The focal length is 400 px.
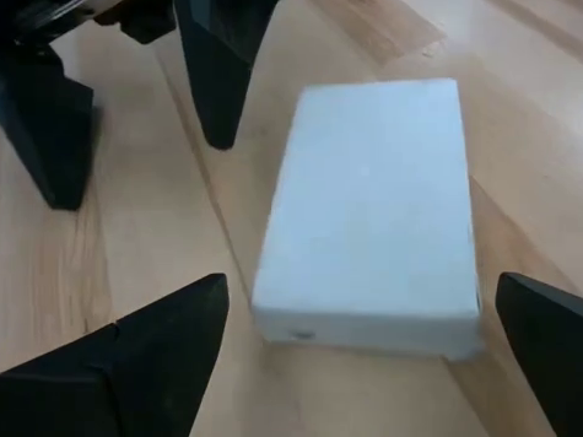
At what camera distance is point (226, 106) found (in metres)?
0.145

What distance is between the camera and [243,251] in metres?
0.145

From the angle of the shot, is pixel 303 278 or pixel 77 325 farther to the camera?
pixel 77 325

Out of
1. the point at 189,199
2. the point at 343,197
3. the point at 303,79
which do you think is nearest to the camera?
the point at 343,197

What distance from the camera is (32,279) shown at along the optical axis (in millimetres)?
160

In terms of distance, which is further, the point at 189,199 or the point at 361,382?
the point at 189,199

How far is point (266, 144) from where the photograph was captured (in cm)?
17.4

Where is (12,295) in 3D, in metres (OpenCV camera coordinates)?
(-0.103, 0.029, 0.158)

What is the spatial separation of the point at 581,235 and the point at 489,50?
10.3cm

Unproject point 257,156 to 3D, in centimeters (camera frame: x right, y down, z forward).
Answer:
(-1.4, -2.6, 17.1)

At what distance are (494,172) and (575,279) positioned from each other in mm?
46

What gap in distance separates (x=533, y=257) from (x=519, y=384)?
1.58 inches

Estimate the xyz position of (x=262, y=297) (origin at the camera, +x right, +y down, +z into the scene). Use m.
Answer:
(-0.008, 0.022, 0.110)

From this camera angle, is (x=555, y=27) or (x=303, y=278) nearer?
(x=303, y=278)

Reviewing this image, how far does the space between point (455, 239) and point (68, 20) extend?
0.183 meters

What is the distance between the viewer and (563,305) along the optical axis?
0.256ft

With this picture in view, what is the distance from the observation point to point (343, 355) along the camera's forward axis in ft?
0.377

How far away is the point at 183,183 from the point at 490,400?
0.448 feet

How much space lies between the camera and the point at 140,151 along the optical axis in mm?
190

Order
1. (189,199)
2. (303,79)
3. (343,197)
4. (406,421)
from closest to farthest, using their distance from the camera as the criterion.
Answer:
(406,421)
(343,197)
(189,199)
(303,79)

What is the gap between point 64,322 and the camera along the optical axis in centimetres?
14.5

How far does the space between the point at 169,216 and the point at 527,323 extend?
0.425 feet

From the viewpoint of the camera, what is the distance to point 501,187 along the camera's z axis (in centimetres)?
13.4
